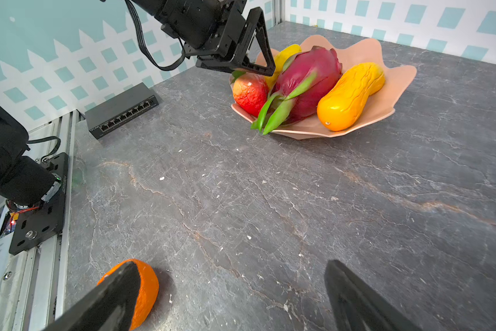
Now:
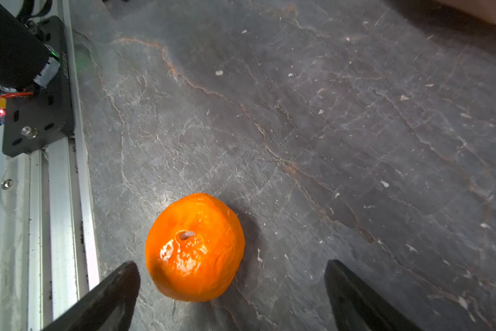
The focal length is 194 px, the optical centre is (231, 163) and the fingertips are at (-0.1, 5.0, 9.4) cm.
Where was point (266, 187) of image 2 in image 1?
[180, 250]
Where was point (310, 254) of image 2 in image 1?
[201, 292]
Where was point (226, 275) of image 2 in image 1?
[143, 313]
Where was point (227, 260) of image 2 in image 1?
[144, 303]
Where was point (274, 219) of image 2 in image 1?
[182, 272]
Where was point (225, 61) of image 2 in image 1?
[166, 170]
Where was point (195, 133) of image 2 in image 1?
[142, 220]
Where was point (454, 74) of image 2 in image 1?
[291, 164]
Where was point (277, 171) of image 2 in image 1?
[188, 238]
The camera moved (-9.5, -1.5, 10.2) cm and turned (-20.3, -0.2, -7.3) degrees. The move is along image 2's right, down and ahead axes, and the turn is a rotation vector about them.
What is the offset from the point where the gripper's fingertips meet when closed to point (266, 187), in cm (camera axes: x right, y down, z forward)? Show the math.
In image 1: (180, 250)
Lens distortion: small
Corrected for the turn = (180, 250) rotated by (20.3, 0.2, 7.3) degrees = (179, 170)
Disparity in x = 179 - 266 = -87 px
Pixels from centre = 179 - 231 = -52 px
Depth = (focal length × move right - pixels from centre × move ahead) / disparity = (194 × (-9.5) - (-52) × 10.2) / (-87) = (-1843 - (-530.4)) / (-87) = -1312.6 / (-87) = 15.1 cm
Right of the camera ≈ 2.7 cm
Down from the camera ≈ 1.7 cm
From the fingertips = (right, down, depth) - fingertips = (2.7, 1.7, 15.1) - (-0.1, 5.0, 9.4) = (2.8, -3.3, 5.7) cm
Between the fingers? no
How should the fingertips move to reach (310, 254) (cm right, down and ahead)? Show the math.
In image 1: (201, 292)
Lens distortion: small
Corrected for the turn = (201, 292) rotated by (20.3, 0.2, 7.3) degrees = (196, 205)
Disparity in x = 196 - 310 = -114 px
Pixels from centre = 196 - 231 = -35 px
Depth = (focal length × move right - pixels from centre × move ahead) / disparity = (194 × (-9.5) - (-35) × 10.2) / (-114) = (-1843 - (-357)) / (-114) = -1486 / (-114) = 13.0 cm
Right of the camera ≈ 5.3 cm
Down from the camera ≈ 5.7 cm
From the fingertips = (right, down, depth) - fingertips = (5.3, 5.7, 13.0) - (-0.1, 5.0, 9.4) = (5.4, 0.7, 3.6) cm
Between the fingers? no
